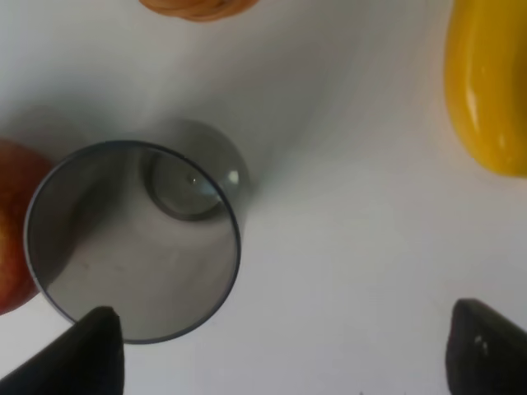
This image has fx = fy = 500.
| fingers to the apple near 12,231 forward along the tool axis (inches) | 3 |
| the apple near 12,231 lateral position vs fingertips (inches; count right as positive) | -4 |
